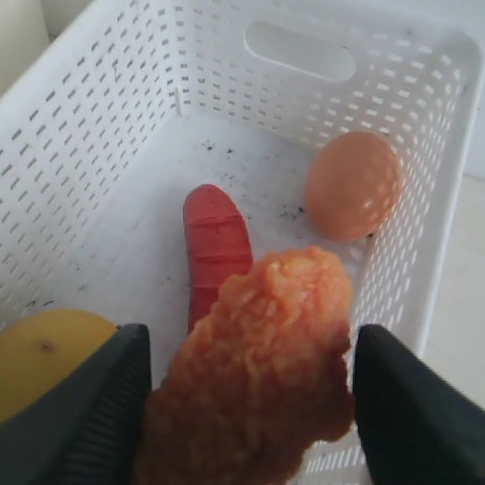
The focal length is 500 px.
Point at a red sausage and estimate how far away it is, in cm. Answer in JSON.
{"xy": [213, 247], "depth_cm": 20.9}
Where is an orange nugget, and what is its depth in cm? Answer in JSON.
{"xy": [262, 374], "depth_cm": 9.2}
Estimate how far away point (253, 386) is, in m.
0.087
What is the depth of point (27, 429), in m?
0.073
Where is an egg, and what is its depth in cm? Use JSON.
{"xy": [353, 185], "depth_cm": 21.3}
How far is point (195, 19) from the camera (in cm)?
23.1
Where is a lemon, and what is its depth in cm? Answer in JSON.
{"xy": [25, 368], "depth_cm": 15.2}
